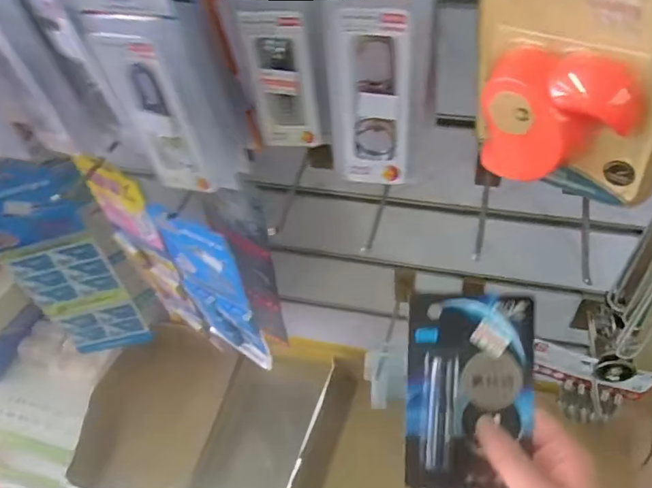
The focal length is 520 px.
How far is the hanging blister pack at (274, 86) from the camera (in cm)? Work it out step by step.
Edges: (269, 9), (293, 146)
Physical size ~ 9.0 cm
Size in the image = sqrt((293 - 269)**2 + (146 - 9)**2) = 139 px
Depth = focal length * physical size / size in the image = 520 * 9.0 / 139 = 33.7 cm
